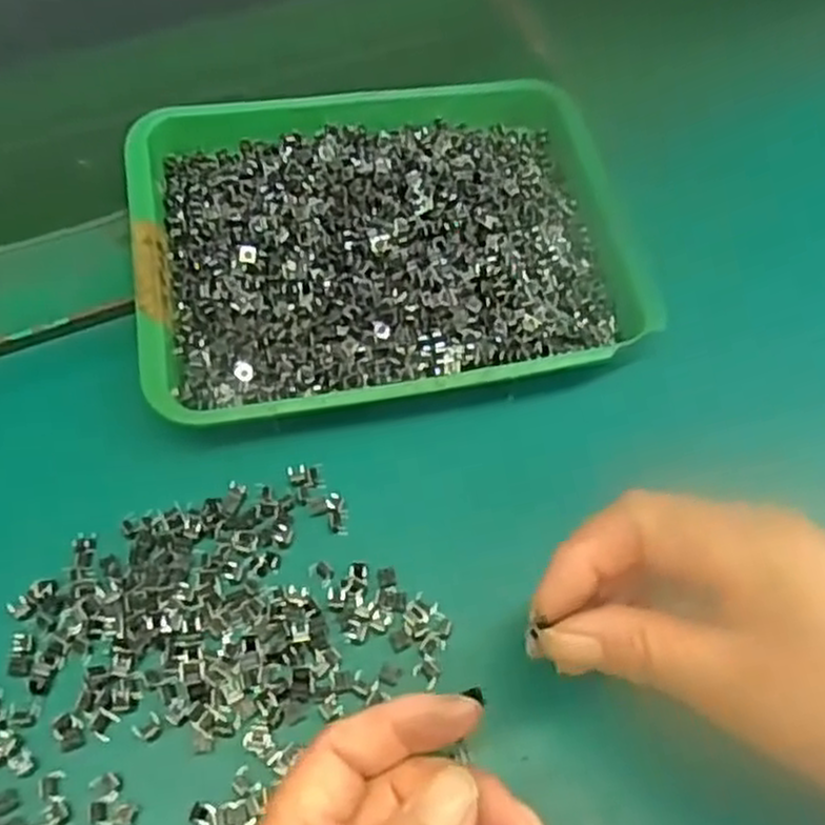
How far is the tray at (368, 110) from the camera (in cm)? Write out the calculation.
Edges: (134, 296), (643, 255)
True size ≈ 22.9 cm
Apparent size = √((643 - 134)² + (296 - 255)²) = 511 px
Focal length ≈ 830 px
Distance = focal length · true size / apparent size = 830 · 22.9 / 511 = 37.2 cm
